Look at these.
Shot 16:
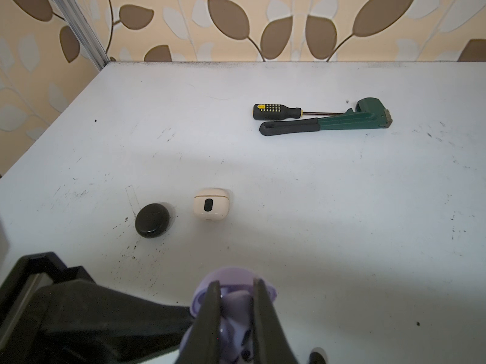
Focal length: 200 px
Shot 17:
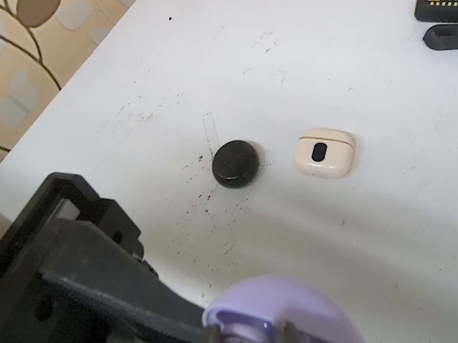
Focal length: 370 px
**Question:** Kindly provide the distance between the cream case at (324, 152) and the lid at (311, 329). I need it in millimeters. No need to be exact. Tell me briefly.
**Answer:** Around 248 mm.

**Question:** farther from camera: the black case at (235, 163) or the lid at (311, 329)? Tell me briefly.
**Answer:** Looks like the black case.

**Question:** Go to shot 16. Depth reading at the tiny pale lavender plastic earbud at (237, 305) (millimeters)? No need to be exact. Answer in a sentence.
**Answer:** The depth is 87 mm.

